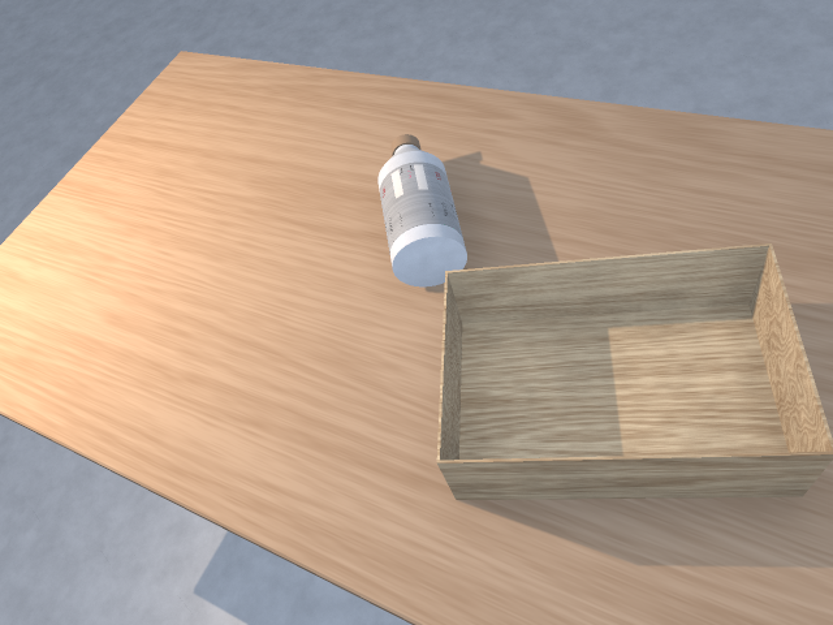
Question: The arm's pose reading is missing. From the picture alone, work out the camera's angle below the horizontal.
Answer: 54°

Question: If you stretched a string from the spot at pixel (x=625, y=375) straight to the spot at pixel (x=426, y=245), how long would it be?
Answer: 8 inches

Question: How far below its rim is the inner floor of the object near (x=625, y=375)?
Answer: 3 inches

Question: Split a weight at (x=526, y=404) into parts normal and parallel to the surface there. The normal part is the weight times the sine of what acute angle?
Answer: 90°

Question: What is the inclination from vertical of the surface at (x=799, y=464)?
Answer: 0°

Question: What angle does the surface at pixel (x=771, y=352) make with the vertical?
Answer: 0°

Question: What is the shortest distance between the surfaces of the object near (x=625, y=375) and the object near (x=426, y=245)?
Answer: 2 inches

